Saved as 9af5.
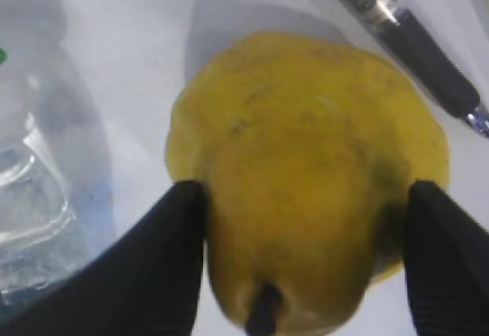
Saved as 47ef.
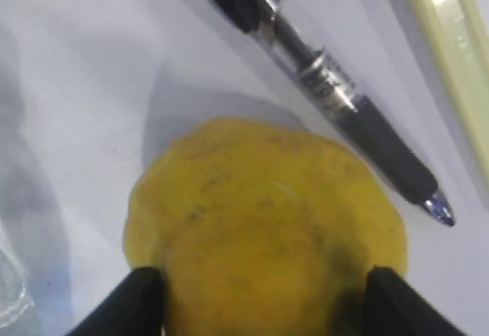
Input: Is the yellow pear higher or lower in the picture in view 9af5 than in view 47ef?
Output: Higher.
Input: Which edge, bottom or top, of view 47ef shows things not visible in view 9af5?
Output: Top.
